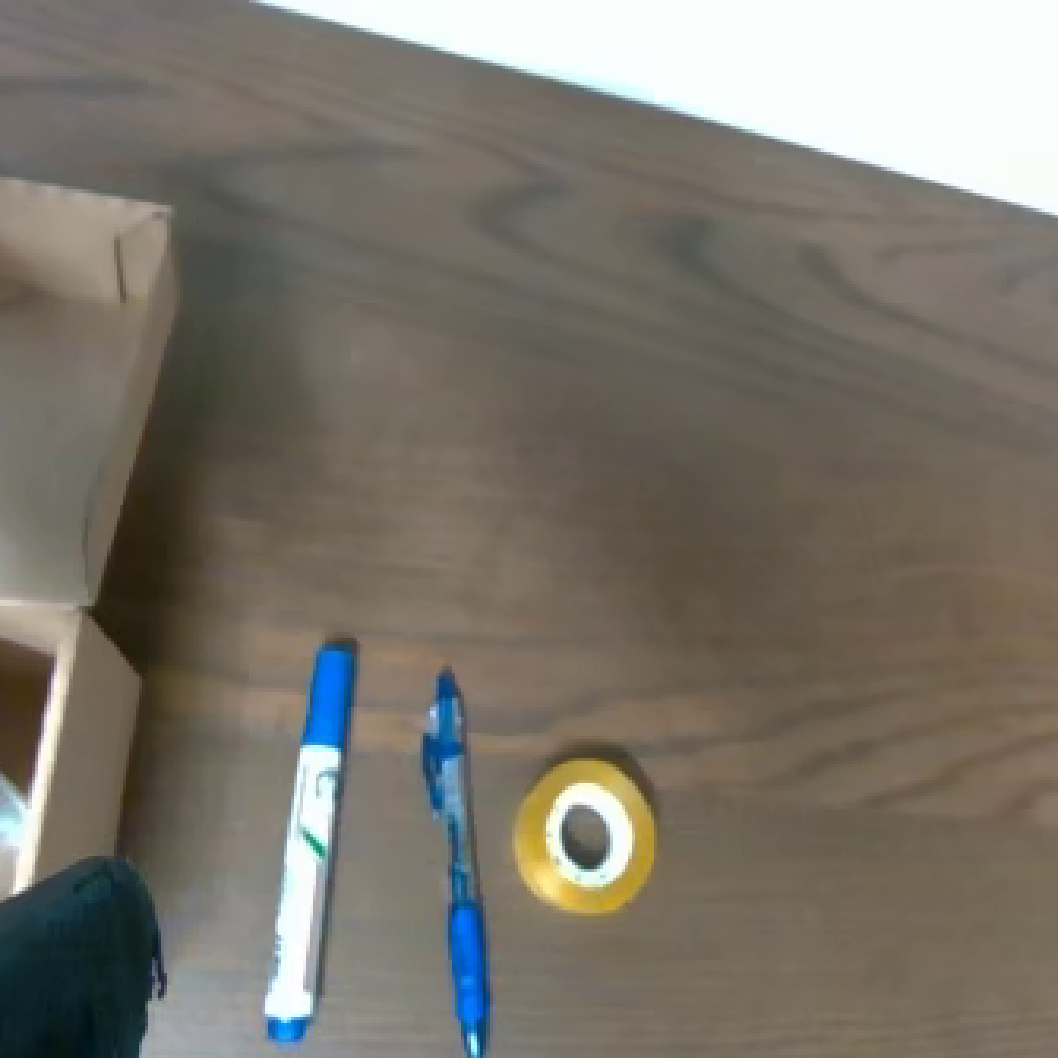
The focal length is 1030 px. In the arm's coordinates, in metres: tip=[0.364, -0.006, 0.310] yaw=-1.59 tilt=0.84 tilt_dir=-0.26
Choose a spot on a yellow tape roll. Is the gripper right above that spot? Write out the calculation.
Yellow tape roll: pixel (585, 784)
Where the gripper would land: (421, 958)
Gap right in the picture ≈ 0.058 m
Gap up in the picture ≈ 0.065 m
Picture right, in the arm's axes = (cos(yaw), sin(yaw)) = (cos(-1.59), sin(-1.59)) = (-0.019, -1.000)
Picture up, in the arm's axes = (-sin(yaw), cos(yaw)) = (1.000, -0.019)
Move = gap right × picture right + gap up × picture up = 0.058 × (-0.019, -1.000) + 0.065 × (1.000, -0.019) = (0.064, -0.059) m
Target = tip + move = (0.364, -0.006) + (0.064, -0.059) = (0.428, -0.065) m
Length of the move = √(0.064² + (-0.059)²) = 0.087 m
Lined up (within 0.02 m)? 0.087 ≥ 0.02, so no
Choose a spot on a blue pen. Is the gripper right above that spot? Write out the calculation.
Blue pen: pixel (446, 756)
Where the gripper would land: (421, 958)
Gap right in the picture ≈ 0.004 m
Gap up in the picture ≈ 0.075 m
Picture right, in the arm's axes = (cos(yaw), sin(yaw)) = (cos(-1.59), sin(-1.59)) = (-0.019, -1.000)
Picture up, in the arm's axes = (-sin(yaw), cos(yaw)) = (1.000, -0.019)
Move = gap right × picture right + gap up × picture up = 0.004 × (-0.019, -1.000) + 0.075 × (1.000, -0.019) = (0.075, -0.005) m
Target = tip + move = (0.364, -0.006) + (0.075, -0.005) = (0.439, -0.011) m
Length of the move = √(0.075² + (-0.005)²) = 0.075 m
Lined up (within 0.02 m)? 0.075 ≥ 0.02, so no
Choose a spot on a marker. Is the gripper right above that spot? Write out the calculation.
Marker: pixel (320, 762)
Where the gripper would land: (421, 958)
Gap right in the picture ≈ -0.043 m
Gap up in the picture ≈ 0.068 m
Picture right, in the arm's axes = (cos(yaw), sin(yaw)) = (cos(-1.59), sin(-1.59)) = (-0.019, -1.000)
Picture up, in the arm's axes = (-sin(yaw), cos(yaw)) = (1.000, -0.019)
Move = gap right × picture right + gap up × picture up = -0.043 × (-0.019, -1.000) + 0.068 × (1.000, -0.019) = (0.069, 0.042) m
Target = tip + move = (0.364, -0.006) + (0.069, 0.042) = (0.433, 0.036) m
Length of the move = √(0.069² + 0.042²) = 0.081 m
Lined up (within 0.02 m)? 0.081 ≥ 0.02, so no
